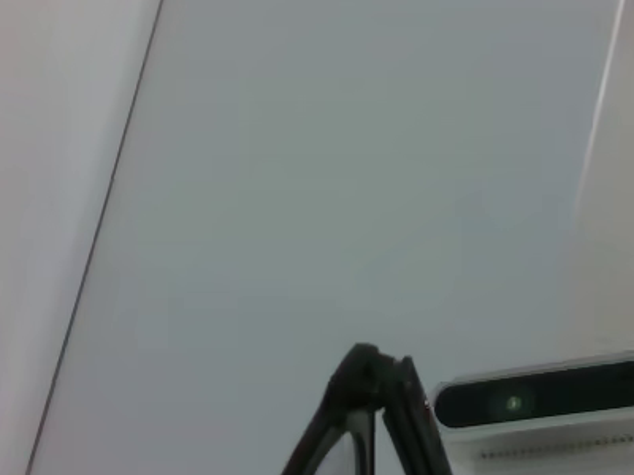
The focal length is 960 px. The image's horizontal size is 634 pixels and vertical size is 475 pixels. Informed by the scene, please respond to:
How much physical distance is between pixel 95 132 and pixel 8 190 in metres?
0.128

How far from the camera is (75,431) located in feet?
2.627

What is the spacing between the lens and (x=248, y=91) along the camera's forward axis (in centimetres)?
83.0

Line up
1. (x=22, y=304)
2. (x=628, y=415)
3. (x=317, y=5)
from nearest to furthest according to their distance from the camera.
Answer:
(x=628, y=415), (x=22, y=304), (x=317, y=5)

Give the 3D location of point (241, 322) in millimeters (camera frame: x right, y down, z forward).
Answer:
(-62, 70, 795)

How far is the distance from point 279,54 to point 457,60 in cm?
15.1

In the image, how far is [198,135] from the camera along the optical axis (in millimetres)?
829

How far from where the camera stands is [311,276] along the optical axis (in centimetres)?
79.3

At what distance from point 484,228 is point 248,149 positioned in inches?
8.24

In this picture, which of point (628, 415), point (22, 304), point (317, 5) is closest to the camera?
point (628, 415)

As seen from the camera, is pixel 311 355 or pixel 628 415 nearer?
pixel 628 415

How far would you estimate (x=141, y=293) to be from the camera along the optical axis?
32.01 inches

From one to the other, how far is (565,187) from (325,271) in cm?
20.5

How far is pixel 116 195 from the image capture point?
83.2 cm

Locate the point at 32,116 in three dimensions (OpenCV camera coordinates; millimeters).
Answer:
(-202, -86, 696)

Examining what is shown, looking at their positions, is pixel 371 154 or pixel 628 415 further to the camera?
pixel 371 154

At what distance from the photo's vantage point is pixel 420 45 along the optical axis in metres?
0.814

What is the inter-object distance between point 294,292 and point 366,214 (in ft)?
0.289

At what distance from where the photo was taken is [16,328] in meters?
0.734

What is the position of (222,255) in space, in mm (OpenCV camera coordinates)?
(-79, 15, 808)

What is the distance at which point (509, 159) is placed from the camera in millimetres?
787

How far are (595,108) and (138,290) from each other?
0.406 meters
